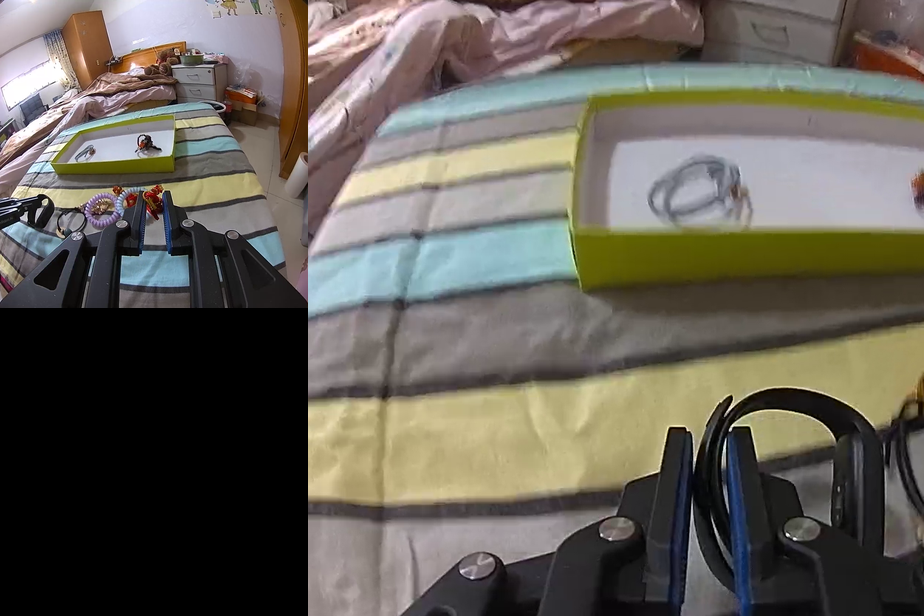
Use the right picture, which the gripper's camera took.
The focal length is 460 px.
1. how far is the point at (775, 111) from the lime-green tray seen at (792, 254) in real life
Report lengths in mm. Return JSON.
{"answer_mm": 153}
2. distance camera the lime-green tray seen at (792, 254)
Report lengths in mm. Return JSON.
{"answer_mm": 189}
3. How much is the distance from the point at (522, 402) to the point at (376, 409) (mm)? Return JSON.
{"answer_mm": 67}
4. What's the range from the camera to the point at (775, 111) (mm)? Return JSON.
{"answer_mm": 284}
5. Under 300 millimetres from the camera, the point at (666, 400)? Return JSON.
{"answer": true}
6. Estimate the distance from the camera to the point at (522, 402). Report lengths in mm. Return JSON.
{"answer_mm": 172}
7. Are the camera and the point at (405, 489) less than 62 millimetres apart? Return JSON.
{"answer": false}
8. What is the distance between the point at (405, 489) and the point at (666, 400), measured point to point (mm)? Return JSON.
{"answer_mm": 108}
